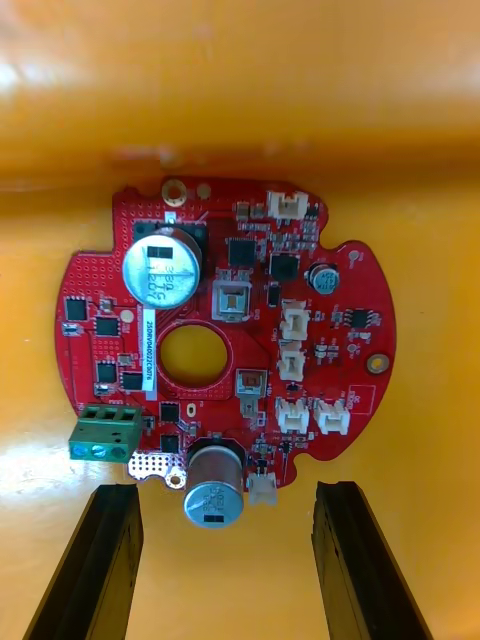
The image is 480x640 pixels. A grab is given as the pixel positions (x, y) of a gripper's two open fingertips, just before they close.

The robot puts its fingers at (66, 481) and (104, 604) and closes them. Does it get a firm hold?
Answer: No

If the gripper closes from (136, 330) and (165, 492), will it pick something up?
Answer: No

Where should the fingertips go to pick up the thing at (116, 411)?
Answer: [[107, 375], [114, 468]]

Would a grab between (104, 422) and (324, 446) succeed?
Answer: No

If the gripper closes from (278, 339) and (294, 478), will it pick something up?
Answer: No

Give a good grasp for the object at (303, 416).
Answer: [[196, 400], [413, 422]]

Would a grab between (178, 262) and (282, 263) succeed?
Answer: No

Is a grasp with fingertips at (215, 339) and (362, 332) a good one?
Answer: Yes

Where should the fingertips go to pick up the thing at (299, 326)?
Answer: [[237, 336], [342, 339]]

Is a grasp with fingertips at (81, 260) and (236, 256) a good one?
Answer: Yes

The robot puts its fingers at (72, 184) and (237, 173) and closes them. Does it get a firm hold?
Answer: No

